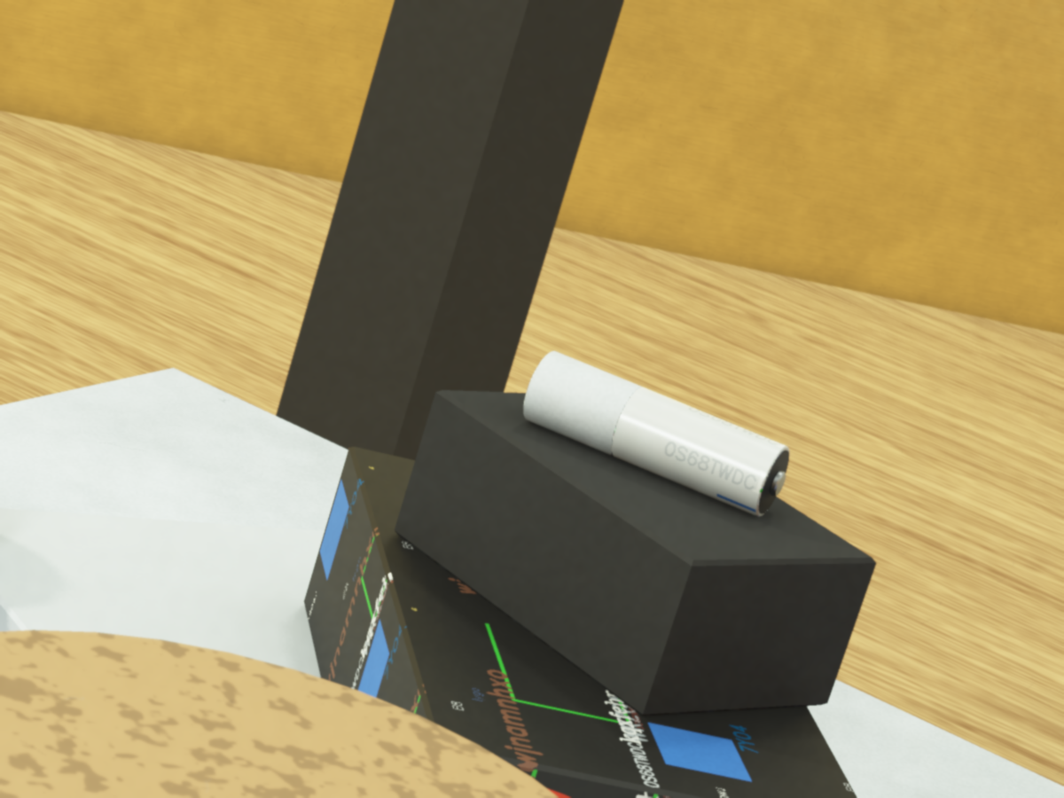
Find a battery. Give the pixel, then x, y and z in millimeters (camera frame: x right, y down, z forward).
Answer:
(656, 433), at (23, 6, 597)

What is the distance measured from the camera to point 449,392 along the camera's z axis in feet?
2.021

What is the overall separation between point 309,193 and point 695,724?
10.299 feet

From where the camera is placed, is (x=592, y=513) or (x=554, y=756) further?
(x=592, y=513)

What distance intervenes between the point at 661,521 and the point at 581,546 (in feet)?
0.053

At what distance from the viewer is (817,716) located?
0.776 meters

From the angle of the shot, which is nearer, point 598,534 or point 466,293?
point 598,534

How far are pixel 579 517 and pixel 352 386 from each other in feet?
4.684

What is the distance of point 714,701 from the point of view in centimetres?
58.3

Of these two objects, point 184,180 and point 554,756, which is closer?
point 554,756

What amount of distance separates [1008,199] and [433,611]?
11.560ft

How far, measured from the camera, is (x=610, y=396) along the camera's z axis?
60.1 cm

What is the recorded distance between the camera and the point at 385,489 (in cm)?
64.8

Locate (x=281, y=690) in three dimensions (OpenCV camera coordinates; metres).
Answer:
(-0.024, 0.027, 0.300)

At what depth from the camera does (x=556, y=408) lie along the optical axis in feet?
1.982

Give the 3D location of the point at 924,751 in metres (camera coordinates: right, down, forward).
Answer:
(0.095, 0.086, 0.775)

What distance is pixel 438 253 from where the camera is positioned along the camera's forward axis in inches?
77.40

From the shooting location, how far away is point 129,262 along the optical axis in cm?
321.7
